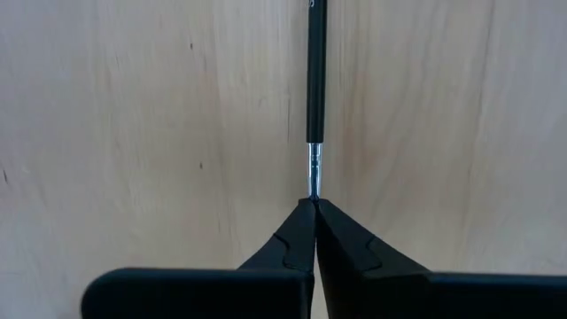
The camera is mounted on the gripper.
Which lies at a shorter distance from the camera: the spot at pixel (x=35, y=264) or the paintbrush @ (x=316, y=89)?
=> The paintbrush @ (x=316, y=89).
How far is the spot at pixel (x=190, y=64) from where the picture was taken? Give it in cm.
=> 11.0 centimetres.
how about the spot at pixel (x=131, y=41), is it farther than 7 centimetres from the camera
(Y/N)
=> Y.
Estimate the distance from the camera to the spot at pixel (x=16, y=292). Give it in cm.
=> 15.6 centimetres.
